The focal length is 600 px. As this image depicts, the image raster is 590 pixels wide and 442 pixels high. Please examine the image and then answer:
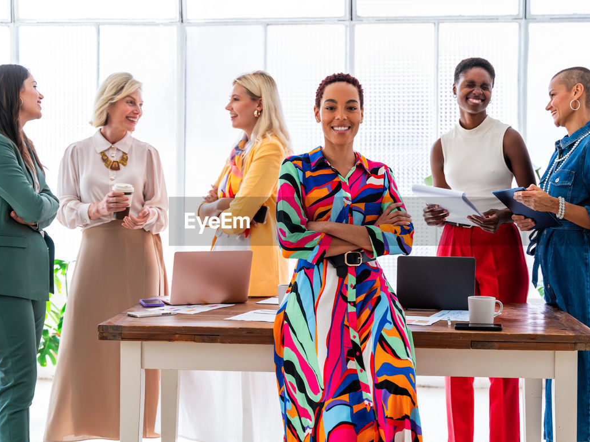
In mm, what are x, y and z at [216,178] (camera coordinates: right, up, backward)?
(-600, 329, -4575)

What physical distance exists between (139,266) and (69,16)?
8.24ft

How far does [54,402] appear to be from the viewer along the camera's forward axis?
9.47 ft

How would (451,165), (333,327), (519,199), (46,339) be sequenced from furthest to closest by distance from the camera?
(46,339) > (451,165) > (519,199) > (333,327)

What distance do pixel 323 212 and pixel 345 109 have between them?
35 cm

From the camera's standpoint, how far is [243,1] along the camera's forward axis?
443 cm

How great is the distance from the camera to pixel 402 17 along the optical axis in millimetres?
4362

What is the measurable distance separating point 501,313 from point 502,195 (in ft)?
1.48

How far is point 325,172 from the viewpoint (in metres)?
1.98

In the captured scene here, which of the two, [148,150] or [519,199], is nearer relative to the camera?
[519,199]

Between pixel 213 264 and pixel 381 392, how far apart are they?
83 cm

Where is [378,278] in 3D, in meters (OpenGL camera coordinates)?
(0.26, -0.18, -1.89)

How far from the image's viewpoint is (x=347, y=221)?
195cm

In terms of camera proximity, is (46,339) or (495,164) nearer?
(495,164)

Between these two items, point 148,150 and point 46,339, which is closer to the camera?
point 148,150

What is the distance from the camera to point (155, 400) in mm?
2973

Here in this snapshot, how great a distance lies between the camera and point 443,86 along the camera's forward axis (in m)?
4.41

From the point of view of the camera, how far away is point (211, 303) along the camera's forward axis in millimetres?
2346

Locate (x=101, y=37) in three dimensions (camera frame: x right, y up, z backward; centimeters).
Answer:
(-145, 138, -446)

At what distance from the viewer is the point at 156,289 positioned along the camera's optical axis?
3.02 meters

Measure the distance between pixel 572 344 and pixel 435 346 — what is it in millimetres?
392

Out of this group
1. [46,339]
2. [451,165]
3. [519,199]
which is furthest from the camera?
[46,339]

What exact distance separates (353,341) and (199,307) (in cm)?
70
